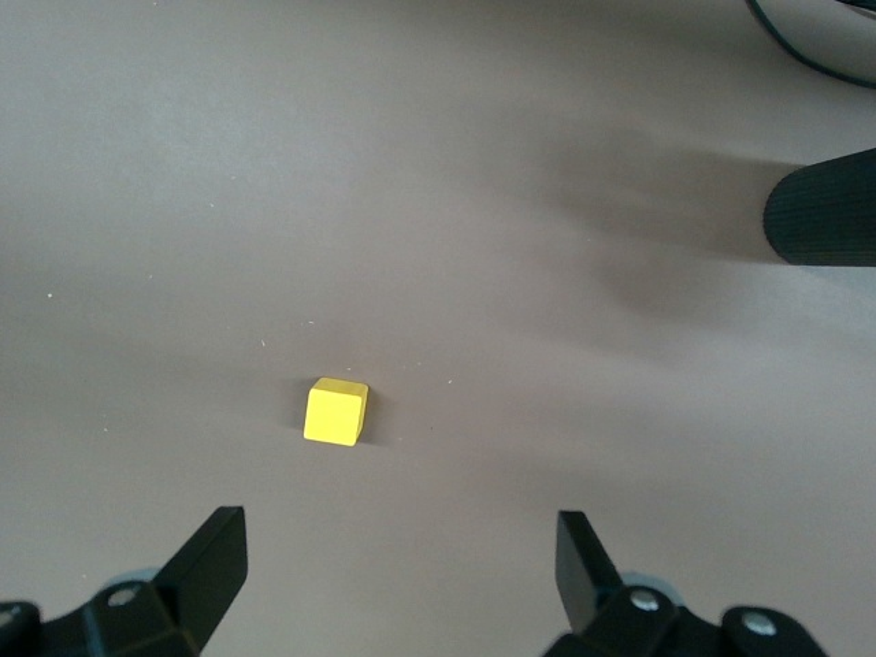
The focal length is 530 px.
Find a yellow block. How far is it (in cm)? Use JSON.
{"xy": [336, 403], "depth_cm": 49.4}
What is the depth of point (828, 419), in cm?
54.3
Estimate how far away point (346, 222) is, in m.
0.516
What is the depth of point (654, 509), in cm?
56.0
